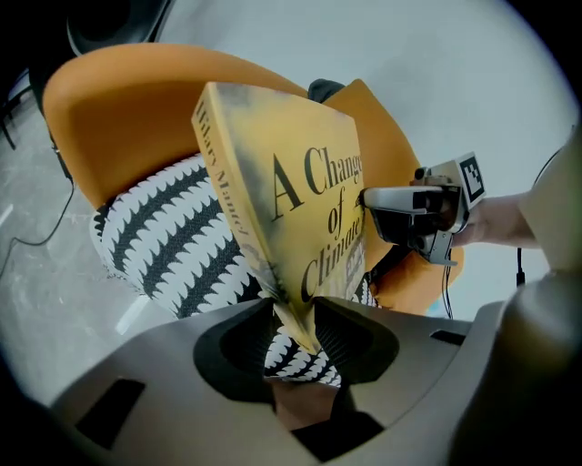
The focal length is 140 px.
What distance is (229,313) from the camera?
62 millimetres

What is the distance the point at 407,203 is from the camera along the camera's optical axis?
122 mm

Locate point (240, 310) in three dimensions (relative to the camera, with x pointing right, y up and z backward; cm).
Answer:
(-2.8, -4.3, -6.6)

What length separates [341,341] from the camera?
0.210 feet

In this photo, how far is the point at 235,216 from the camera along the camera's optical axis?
0.075 meters

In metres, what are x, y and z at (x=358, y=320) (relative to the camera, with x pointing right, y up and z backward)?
(0.032, -0.042, -0.055)

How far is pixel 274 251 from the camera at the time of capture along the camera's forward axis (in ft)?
0.258

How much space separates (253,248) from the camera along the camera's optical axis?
7.7 centimetres

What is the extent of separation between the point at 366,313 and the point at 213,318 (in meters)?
0.076

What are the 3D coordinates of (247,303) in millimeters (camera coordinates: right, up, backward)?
(-27, -43, -76)

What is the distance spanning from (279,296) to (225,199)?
0.069 meters

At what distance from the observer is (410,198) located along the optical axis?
120mm

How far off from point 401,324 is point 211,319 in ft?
0.289

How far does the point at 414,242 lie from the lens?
6.15 inches

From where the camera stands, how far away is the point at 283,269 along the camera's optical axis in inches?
3.07

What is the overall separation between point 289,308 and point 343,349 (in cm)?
4.3
